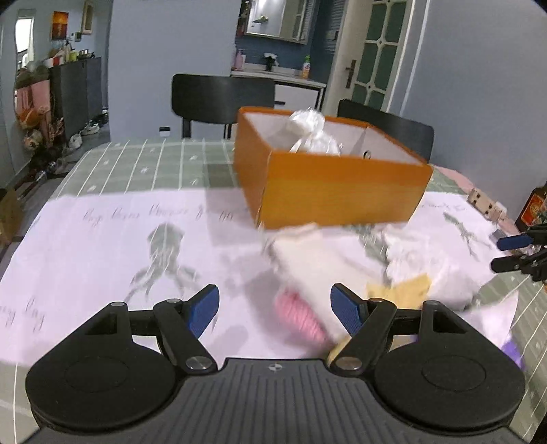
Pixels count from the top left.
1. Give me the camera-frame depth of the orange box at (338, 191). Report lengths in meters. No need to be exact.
0.34 meters.
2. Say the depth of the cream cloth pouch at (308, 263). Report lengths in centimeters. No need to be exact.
24 centimeters.
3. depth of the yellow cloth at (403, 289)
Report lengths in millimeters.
261 millimeters.
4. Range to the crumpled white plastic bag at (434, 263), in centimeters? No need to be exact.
30 centimeters.
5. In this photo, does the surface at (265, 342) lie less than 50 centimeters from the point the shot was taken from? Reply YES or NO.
YES.
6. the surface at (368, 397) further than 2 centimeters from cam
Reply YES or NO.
YES.
